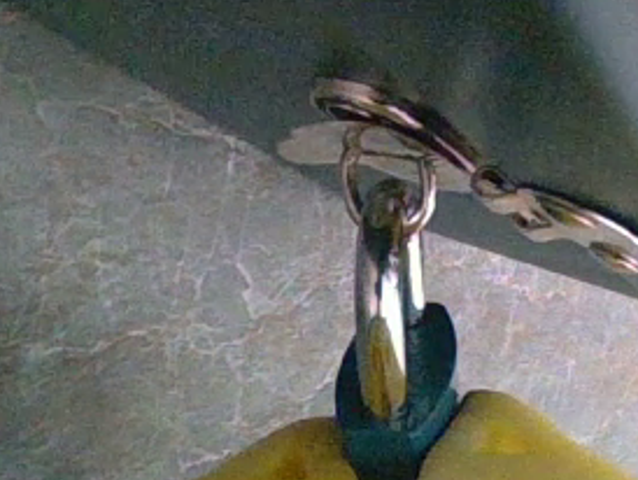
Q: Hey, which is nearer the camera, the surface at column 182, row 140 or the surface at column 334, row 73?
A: The surface at column 334, row 73 sits closer.
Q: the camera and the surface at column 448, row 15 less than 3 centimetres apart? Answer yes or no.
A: No.
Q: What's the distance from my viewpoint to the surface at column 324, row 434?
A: The depth is 8.9 centimetres.
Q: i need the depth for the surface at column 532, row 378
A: Maybe 27.1 centimetres.
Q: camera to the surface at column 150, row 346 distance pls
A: I'd estimate 13.3 centimetres.
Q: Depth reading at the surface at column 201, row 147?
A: I'd say 12.9 centimetres.
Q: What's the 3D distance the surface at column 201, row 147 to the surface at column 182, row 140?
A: I'd say 0.4 centimetres.
